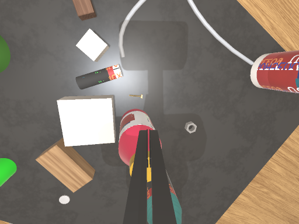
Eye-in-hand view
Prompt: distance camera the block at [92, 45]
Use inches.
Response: roughly 8.6 in

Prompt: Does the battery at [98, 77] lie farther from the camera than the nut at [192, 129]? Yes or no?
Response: no

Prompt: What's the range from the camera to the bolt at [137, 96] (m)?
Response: roughly 0.274 m

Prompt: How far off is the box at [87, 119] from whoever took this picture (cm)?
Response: roughly 24.2 cm

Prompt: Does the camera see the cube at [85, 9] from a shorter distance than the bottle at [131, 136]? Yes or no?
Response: no

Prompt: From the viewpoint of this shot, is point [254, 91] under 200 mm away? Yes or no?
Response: no

